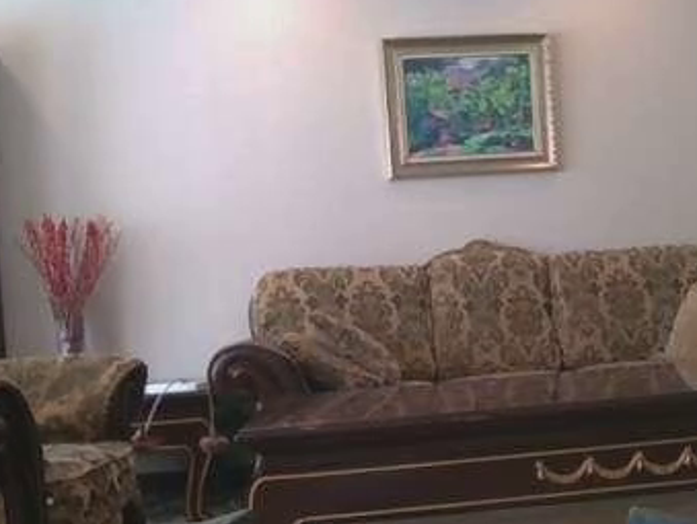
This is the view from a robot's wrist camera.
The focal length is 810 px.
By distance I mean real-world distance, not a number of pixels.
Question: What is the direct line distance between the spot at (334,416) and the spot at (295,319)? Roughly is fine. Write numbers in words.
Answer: one hundred sixty-two centimetres

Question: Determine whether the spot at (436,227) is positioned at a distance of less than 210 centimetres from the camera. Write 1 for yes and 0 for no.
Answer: 0

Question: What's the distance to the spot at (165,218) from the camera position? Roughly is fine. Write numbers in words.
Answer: three hundred sixty-five centimetres

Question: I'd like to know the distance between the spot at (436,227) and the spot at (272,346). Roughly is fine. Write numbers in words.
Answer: one hundred nineteen centimetres

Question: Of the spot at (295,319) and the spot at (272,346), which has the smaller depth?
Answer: the spot at (272,346)

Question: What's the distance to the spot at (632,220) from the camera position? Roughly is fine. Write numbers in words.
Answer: three hundred sixty-nine centimetres

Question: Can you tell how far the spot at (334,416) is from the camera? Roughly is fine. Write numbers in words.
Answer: one hundred seventy-one centimetres

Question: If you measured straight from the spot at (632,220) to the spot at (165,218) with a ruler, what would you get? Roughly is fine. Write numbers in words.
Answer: two hundred eleven centimetres

